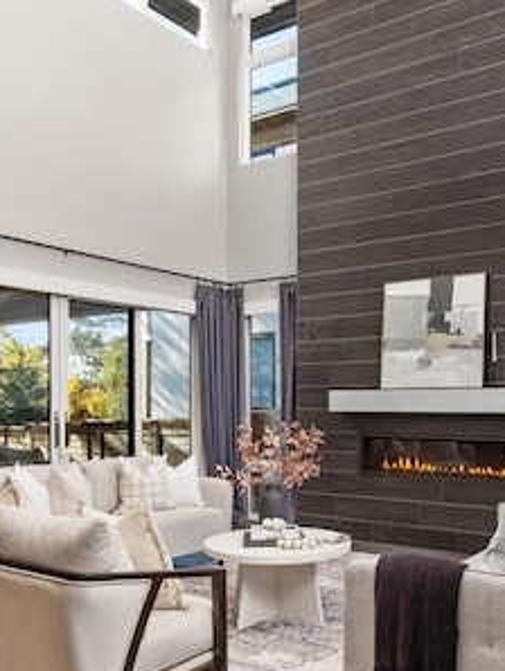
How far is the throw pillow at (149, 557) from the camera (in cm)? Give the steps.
Endpoints: (128, 508), (173, 609)
Physical span ≈ 42.2 cm
Span in pixels = √((173 − 128)² + (609 − 508)²) = 111 px
Focal length ≈ 750 px
Depth = focal length × physical span / span in pixels = 750 × 42.2 / 111 = 285.1 cm
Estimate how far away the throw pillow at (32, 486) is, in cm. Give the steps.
Endpoints: (7, 474), (50, 510)
Physical span ≈ 34.1 cm
Span in pixels = √((50 − 7)² + (510 − 474)²) = 56 px
Depth = focal length × physical span / span in pixels = 750 × 34.1 / 56 = 456.7 cm
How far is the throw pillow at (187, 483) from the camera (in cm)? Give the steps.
Endpoints: (189, 456), (195, 506)
Physical span ≈ 39.1 cm
Span in pixels = √((195 − 189)² + (506 − 456)²) = 50 px
Depth = focal length × physical span / span in pixels = 750 × 39.1 / 50 = 586.5 cm
